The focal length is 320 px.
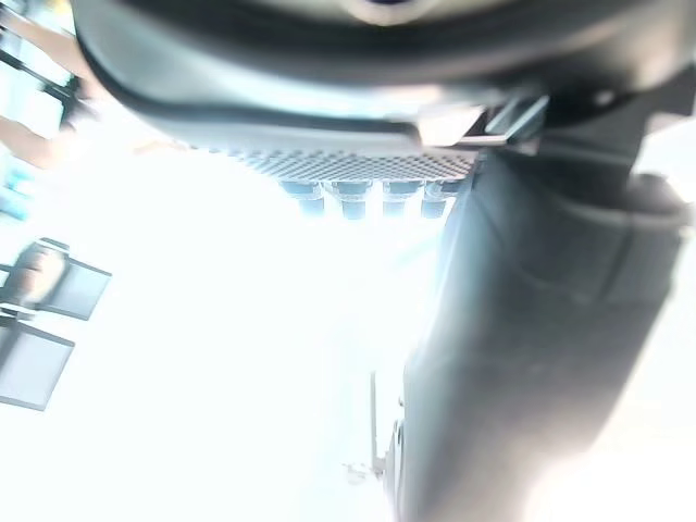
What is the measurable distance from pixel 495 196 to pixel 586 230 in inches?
0.50

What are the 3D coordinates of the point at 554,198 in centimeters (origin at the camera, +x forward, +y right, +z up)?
(4.3, 2.5, 1.0)

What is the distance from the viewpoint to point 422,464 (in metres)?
0.07

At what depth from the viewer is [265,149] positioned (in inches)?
2.60

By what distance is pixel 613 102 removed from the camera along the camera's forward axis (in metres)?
0.04

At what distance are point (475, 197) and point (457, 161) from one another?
0.79 inches

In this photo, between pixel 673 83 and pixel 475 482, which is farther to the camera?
pixel 475 482

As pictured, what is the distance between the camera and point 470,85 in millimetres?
44

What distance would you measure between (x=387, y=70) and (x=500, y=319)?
39 mm

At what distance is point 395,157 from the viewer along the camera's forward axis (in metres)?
0.07

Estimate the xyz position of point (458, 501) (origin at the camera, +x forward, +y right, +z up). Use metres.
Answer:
(0.066, 0.019, -0.045)

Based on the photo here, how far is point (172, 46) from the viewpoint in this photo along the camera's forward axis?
0.148 ft

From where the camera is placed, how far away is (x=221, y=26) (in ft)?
0.14

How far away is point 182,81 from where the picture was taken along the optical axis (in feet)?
0.16

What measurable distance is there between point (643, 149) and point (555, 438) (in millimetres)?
46

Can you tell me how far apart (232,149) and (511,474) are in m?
0.08

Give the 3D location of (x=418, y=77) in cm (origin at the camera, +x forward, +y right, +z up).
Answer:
(4.3, 0.7, 2.7)

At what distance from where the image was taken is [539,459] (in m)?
0.06

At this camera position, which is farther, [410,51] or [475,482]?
[475,482]

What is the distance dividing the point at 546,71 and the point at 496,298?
0.101ft
